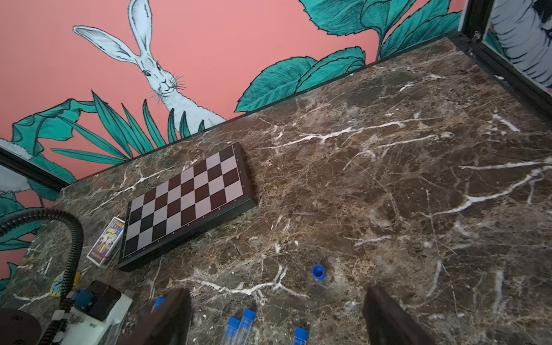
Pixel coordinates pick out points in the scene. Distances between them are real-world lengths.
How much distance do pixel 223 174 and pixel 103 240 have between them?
0.989ft

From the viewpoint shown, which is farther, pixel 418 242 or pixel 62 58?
pixel 62 58

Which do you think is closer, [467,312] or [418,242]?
[467,312]

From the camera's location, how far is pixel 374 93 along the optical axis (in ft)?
1.46

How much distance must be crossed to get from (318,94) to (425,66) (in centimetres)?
20.8

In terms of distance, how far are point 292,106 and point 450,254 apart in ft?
1.22

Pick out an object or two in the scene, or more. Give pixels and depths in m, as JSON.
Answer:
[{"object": "loose stopper", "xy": [318, 271], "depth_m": 0.305}]

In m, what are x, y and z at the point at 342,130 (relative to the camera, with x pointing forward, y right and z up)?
(0.427, 0.126, 0.075)

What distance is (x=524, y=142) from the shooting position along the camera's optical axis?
0.30 m

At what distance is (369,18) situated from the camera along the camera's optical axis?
447mm

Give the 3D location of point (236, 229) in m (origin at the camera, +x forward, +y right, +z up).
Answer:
(0.398, -0.069, -0.093)

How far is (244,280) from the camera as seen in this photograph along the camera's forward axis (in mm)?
346

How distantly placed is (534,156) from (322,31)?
381 millimetres

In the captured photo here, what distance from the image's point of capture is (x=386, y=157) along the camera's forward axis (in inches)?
14.39

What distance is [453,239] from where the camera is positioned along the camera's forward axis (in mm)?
278

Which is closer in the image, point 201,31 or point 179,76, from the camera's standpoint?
point 201,31

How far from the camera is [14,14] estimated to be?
40.8 centimetres

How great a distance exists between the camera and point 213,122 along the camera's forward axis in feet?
2.01
